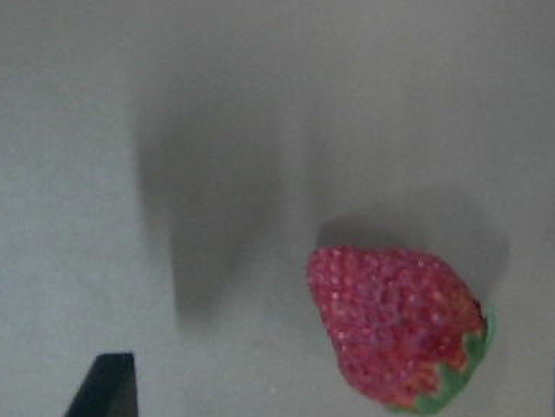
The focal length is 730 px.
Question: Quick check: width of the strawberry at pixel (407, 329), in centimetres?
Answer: Maybe 3.8 centimetres.

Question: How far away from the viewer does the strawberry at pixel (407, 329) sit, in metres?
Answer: 0.140 metres.

